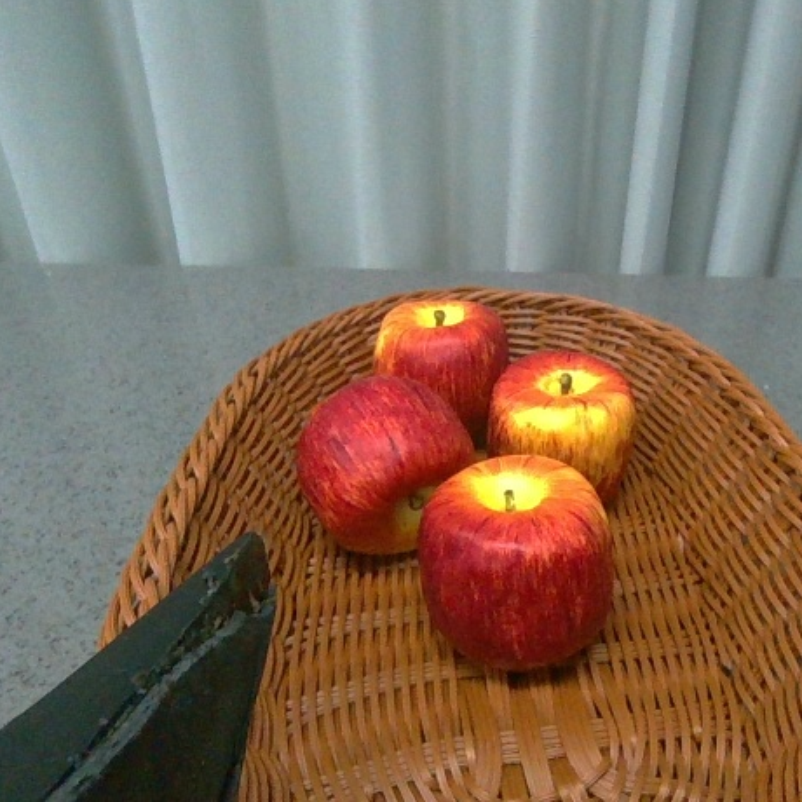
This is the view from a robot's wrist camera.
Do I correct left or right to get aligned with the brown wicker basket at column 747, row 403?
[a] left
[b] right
[b] right
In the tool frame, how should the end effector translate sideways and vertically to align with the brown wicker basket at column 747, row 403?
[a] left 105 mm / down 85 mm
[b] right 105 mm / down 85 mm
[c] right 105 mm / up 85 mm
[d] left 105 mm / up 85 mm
[b] right 105 mm / down 85 mm
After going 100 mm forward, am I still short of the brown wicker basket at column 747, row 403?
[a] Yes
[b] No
[a] Yes
